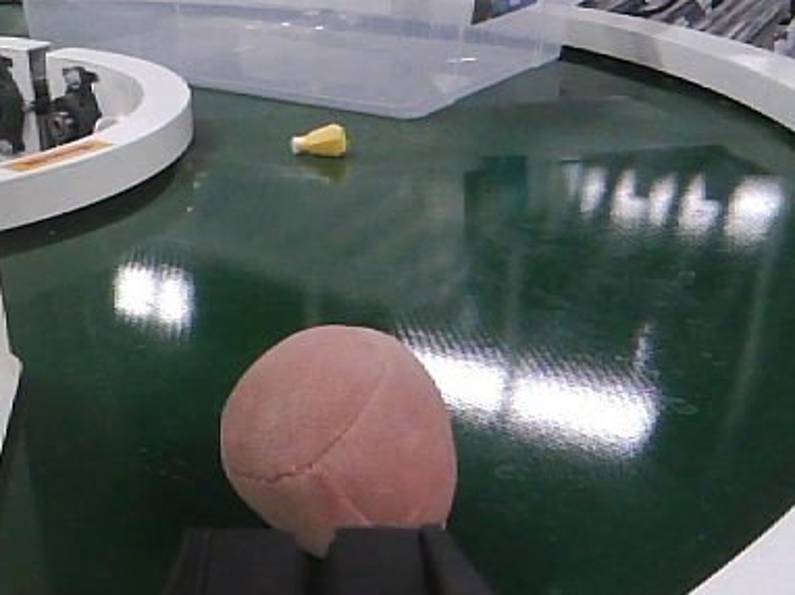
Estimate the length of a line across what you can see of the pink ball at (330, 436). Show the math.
Actual size ≈ 7.7 cm
Endpoints: (224, 462), (449, 409)
Apparent size = sqrt((449 - 224)^2 + (462 - 409)^2) = 231 px
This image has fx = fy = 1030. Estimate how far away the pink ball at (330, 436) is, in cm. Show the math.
Depth = focal length * actual size / apparent size = 1030 * 7.7 / 231 = 34.3 cm
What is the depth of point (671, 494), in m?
0.40
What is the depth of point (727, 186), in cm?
71.2
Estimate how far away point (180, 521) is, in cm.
38.5
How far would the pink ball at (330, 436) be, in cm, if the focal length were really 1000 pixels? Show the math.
Depth = focal length * actual size / apparent size = 1000 * 7.7 / 231 = 33.3 cm
